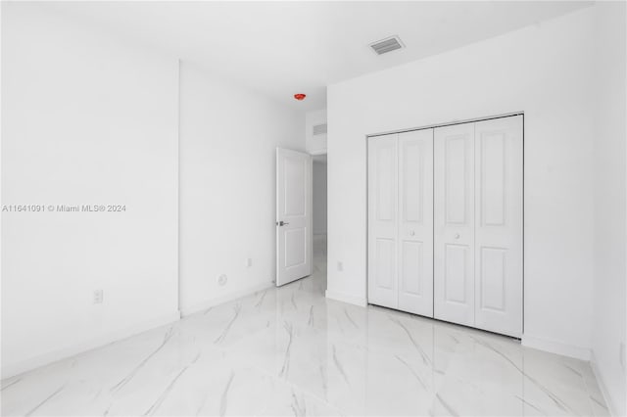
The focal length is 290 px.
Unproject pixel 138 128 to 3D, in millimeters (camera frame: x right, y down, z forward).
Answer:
(-1708, -780, 2877)

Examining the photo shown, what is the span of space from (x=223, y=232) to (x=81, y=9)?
2473mm

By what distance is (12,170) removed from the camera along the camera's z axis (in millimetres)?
2168

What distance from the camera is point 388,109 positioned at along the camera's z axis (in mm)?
3404

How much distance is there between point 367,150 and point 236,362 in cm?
264

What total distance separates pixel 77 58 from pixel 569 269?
14.6ft

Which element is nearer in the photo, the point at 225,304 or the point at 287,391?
the point at 287,391

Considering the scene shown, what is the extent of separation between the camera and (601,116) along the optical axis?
2141mm

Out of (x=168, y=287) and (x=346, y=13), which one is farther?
(x=168, y=287)

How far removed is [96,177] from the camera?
8.51ft

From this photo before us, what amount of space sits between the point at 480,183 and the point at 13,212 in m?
3.90

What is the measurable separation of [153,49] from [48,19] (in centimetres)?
81

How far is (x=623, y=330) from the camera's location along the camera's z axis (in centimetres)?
164

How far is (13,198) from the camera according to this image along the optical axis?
218 cm

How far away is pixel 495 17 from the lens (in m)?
2.47

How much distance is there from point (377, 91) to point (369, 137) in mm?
535

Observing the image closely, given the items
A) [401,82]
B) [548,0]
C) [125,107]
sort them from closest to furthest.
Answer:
1. [548,0]
2. [125,107]
3. [401,82]

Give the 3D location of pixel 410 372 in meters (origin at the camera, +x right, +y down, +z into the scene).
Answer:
(0.72, 1.21, 2.17)

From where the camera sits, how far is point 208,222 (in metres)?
3.59

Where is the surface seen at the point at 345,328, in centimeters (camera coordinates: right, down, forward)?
(32, 121, 297)

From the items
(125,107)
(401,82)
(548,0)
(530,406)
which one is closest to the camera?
(530,406)

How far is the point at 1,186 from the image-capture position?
2.13 m

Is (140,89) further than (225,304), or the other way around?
(225,304)
